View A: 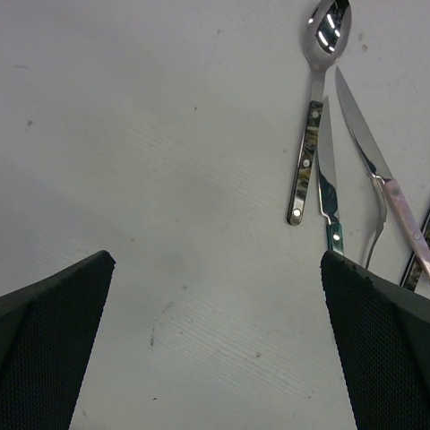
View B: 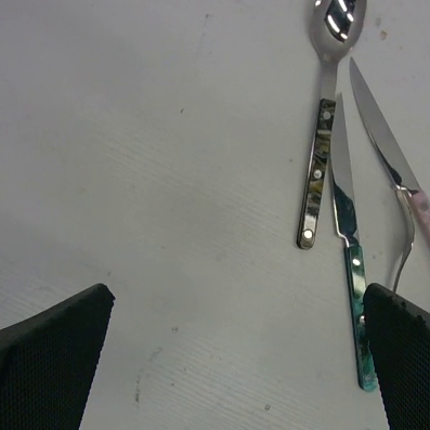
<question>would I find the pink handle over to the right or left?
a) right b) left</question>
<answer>a</answer>
